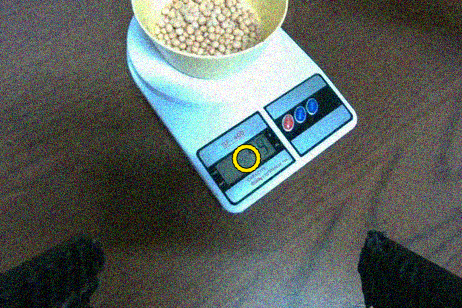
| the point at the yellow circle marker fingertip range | 0.14 meters |
